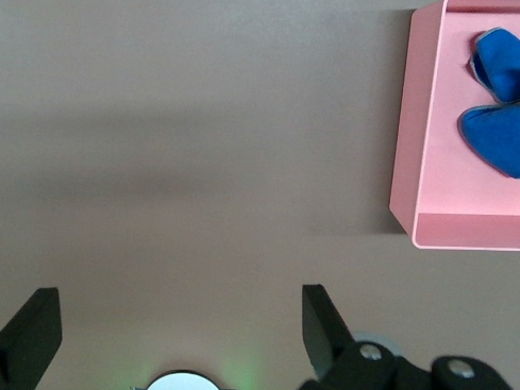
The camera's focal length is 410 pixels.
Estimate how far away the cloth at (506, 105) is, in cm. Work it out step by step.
Real span ≈ 18.2 cm
Edges: (495, 169), (519, 39)
Apparent span = √((519 - 495)² + (169 - 39)²) = 132 px
Distance = focal length × real span / apparent span = 410 × 18.2 / 132 = 56.5 cm
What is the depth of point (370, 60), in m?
0.58
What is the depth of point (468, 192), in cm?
62.2
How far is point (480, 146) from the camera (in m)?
0.58
